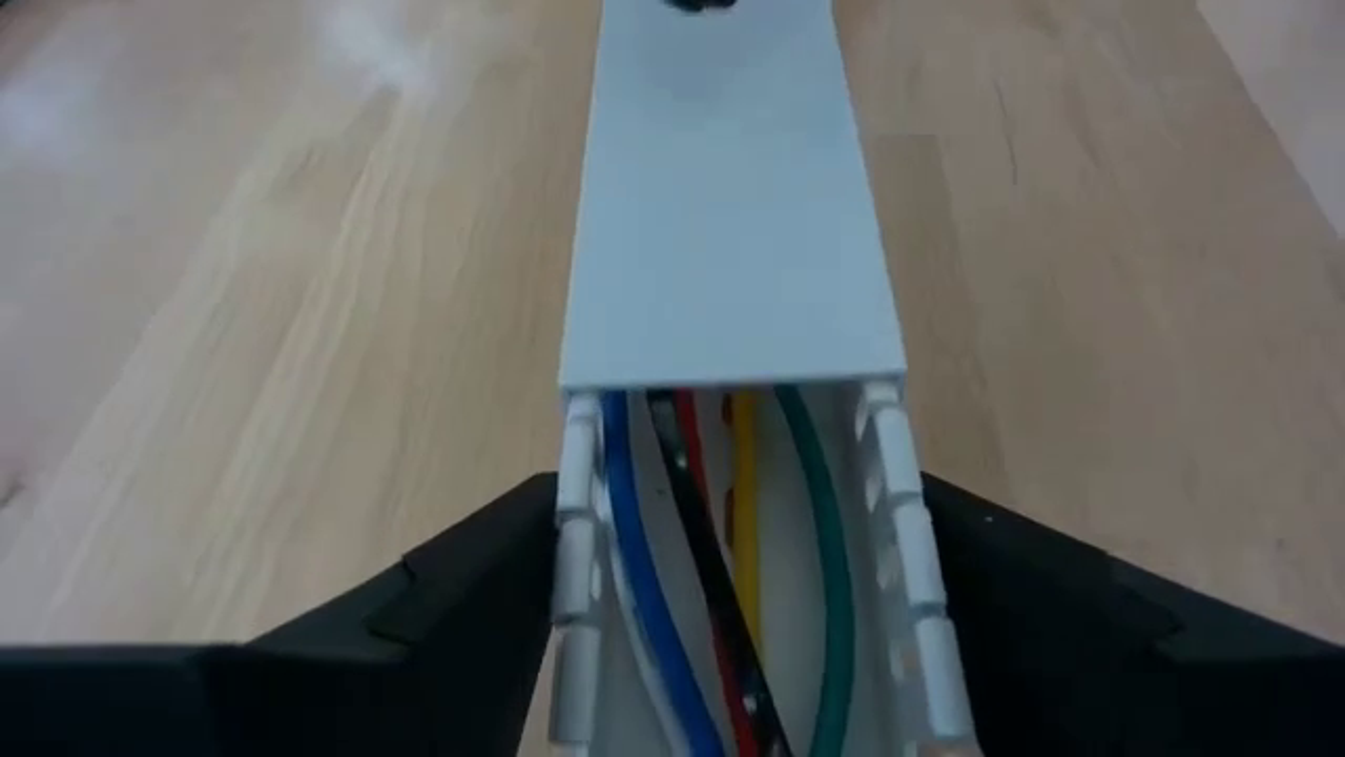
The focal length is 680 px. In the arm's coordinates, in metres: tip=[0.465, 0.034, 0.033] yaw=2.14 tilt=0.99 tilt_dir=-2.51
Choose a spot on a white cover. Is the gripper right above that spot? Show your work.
White cover: pixel (723, 190)
Where the gripper would land: (742, 543)
Gap right in the picture: about 0.001 m
Gap up in the picture: about 0.043 m
Picture right, in the arm's axes = (cos(yaw), sin(yaw)) = (cos(2.14), sin(2.14)) = (-0.539, 0.842)
Picture up, in the arm's axes = (-sin(yaw), cos(yaw)) = (-0.842, -0.539)
Move = gap right * picture right + gap up * picture up = 0.001 * (-0.539, 0.842) + 0.043 * (-0.842, -0.539) = (-0.037, -0.022) m
Goal = tip + move = (0.465, 0.034) + (-0.037, -0.022) = (0.428, 0.012) m
Length of the move = sqrt((-0.037)^2 + (-0.022)^2) = 0.043 m
Lined up (within 0.02 m)? 0.043 >= 0.02, so no
